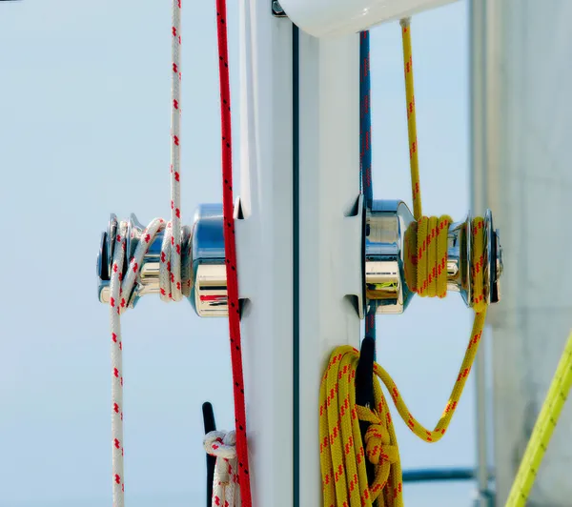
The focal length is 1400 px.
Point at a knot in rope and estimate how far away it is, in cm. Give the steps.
Pixel: (377, 448)
Opposite edges: (371, 410), (384, 487)
Apparent size = sqrt((384 - 371)^2 + (487 - 410)^2) = 78 px
Actual size ≈ 8.6 cm
Distance from the camera = focal length * actual size / apparent size = 1400 * 8.6 / 78 = 154.4 cm
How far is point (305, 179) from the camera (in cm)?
148.4
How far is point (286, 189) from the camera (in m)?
1.48
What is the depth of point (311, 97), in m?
1.48
